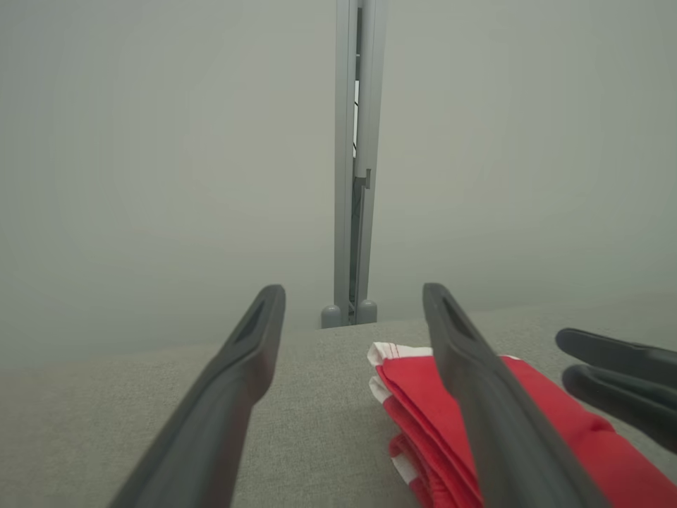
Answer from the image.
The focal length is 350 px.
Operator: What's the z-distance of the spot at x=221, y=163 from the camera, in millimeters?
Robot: It's about 565 millimeters away.
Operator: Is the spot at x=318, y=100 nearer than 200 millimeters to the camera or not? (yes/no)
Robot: no
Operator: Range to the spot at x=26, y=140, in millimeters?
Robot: Maybe 514 millimeters.
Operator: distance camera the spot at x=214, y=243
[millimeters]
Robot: Roughly 611 millimeters.
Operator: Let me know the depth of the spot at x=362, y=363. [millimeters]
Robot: About 331 millimeters.
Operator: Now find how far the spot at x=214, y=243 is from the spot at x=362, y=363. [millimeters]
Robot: Approximately 387 millimeters.
